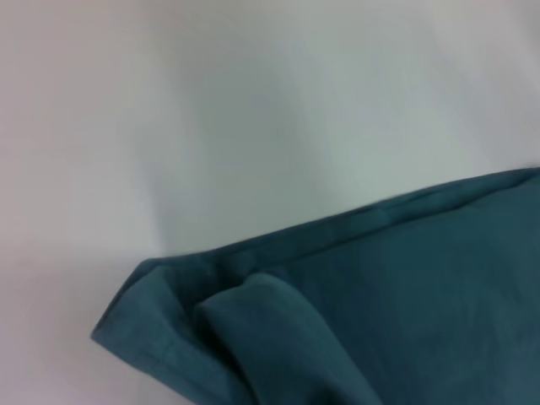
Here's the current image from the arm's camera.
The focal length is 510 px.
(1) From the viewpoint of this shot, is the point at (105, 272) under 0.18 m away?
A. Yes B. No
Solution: B
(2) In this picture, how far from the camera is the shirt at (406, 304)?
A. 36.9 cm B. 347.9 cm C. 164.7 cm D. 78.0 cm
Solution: A
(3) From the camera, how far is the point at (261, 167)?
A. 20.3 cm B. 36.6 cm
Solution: B
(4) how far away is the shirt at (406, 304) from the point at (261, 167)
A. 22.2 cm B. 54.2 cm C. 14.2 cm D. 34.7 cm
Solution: C
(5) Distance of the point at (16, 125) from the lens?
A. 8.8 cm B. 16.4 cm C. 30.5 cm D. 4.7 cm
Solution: C
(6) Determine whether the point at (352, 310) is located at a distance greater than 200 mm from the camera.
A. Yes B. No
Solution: A
